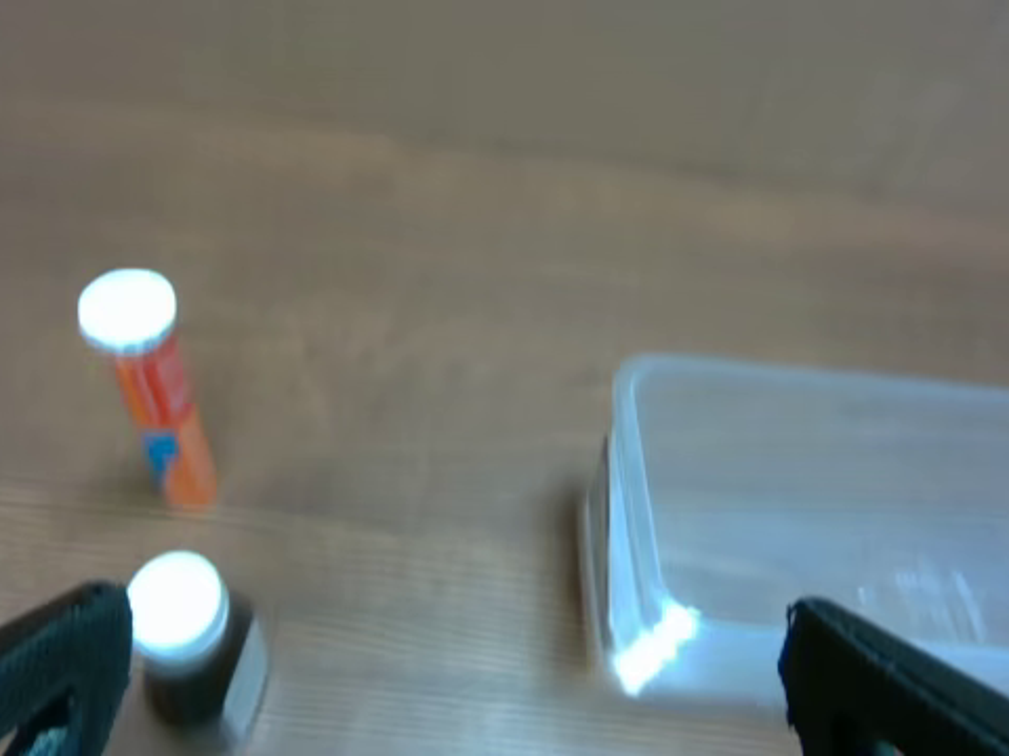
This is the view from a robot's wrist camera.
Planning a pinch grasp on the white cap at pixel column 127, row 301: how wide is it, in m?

0.034

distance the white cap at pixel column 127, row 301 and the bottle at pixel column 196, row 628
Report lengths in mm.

125

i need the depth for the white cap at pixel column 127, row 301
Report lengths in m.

0.257

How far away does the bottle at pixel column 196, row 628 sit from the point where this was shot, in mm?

209

